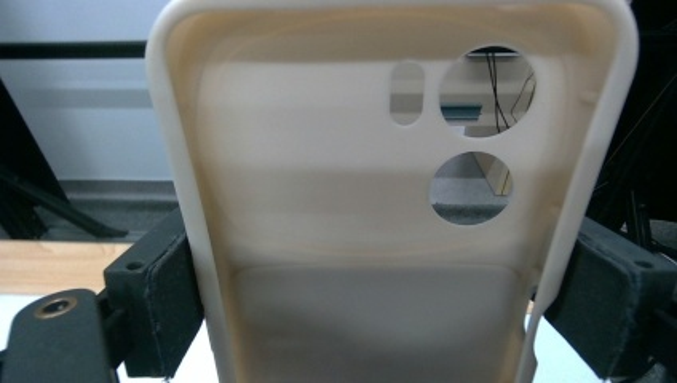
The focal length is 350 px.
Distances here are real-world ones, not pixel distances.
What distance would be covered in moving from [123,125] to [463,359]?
1602 mm

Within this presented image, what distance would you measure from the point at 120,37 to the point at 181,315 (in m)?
1.414

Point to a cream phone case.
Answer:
(384, 209)

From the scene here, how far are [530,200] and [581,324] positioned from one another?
28mm

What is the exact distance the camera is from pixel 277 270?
0.257ft

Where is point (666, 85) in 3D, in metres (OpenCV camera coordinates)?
(0.790, -0.254, 0.829)

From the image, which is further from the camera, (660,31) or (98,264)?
(660,31)

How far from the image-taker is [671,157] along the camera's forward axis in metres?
0.941

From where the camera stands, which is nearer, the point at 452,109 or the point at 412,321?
the point at 412,321

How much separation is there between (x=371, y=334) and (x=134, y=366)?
5.0cm

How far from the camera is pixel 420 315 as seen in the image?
0.269 ft

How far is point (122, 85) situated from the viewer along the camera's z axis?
4.216 feet

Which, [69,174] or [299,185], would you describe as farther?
[69,174]

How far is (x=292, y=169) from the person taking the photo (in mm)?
68

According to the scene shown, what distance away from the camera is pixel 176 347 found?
0.068m

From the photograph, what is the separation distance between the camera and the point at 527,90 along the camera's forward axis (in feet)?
3.949

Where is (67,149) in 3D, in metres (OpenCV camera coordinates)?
(-1.148, -0.178, 1.464)

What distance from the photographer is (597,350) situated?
6.8cm
